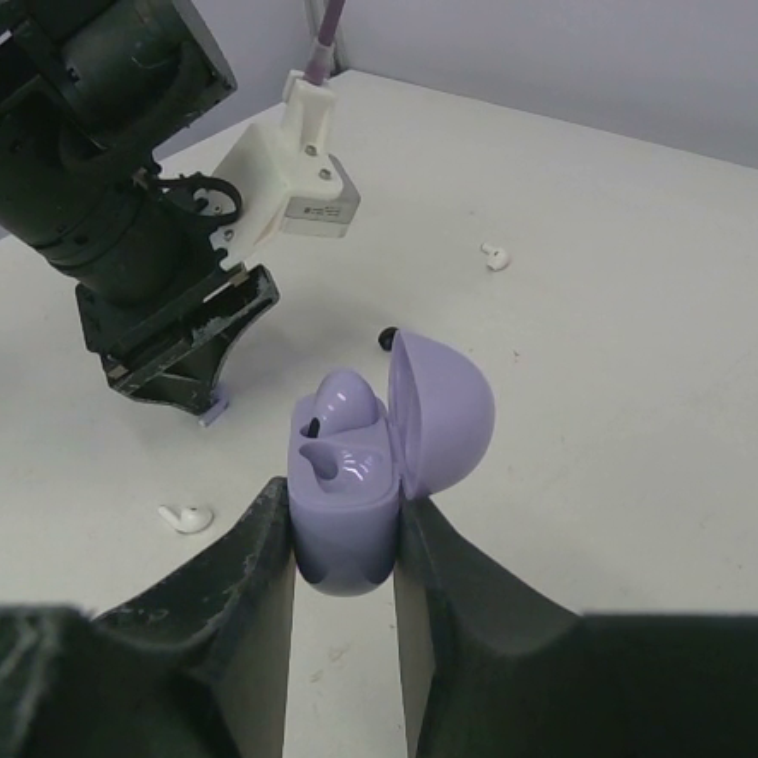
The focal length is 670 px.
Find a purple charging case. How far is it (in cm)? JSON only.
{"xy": [360, 452], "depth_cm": 12.6}
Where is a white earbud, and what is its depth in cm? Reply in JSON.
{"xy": [192, 521], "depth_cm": 35.8}
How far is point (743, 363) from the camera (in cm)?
38.3
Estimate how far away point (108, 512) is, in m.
0.376
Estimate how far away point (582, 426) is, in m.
0.368
